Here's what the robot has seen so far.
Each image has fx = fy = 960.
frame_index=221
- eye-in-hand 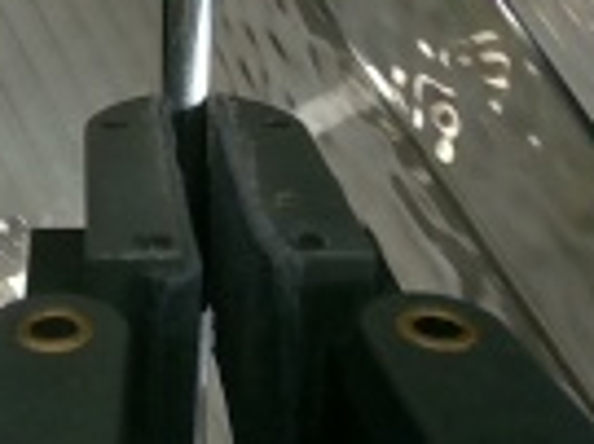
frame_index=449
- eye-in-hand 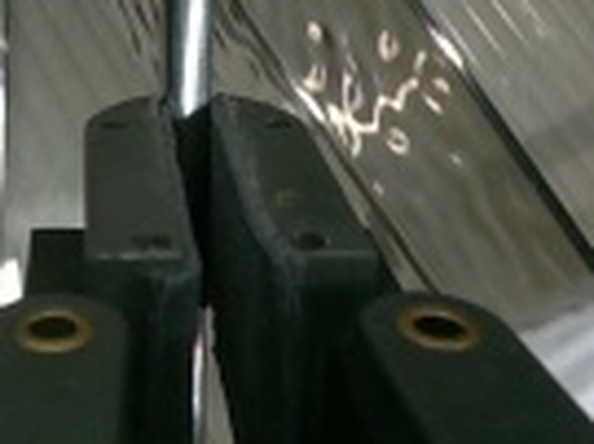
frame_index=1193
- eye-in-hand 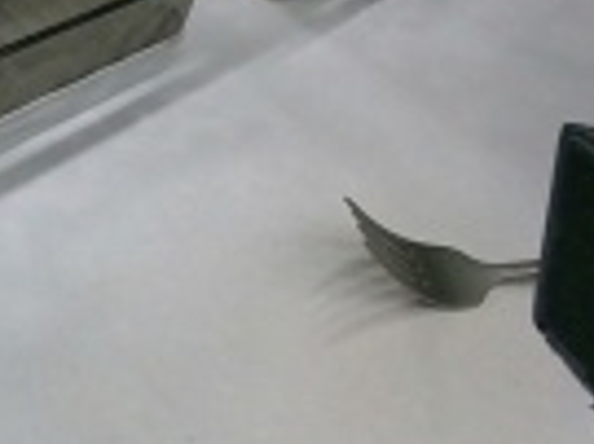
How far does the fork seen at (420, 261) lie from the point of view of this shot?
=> ~29.6 centimetres
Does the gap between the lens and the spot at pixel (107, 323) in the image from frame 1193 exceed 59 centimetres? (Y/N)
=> N
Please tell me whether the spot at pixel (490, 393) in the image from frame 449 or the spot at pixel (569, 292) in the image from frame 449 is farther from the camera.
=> The spot at pixel (569, 292) in the image from frame 449
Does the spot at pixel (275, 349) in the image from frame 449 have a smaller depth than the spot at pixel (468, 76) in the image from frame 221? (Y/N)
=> Y
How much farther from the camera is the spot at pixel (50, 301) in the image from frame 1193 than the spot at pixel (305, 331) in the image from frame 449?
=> 17.1 centimetres
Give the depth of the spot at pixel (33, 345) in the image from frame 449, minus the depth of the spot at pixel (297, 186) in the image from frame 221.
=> -2.0 centimetres
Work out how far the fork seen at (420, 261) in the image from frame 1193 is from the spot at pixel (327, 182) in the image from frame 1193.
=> ~4.1 centimetres
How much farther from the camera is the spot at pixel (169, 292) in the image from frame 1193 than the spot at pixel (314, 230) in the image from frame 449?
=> 18.6 centimetres
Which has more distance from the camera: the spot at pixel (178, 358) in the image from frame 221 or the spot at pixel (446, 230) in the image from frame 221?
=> The spot at pixel (446, 230) in the image from frame 221
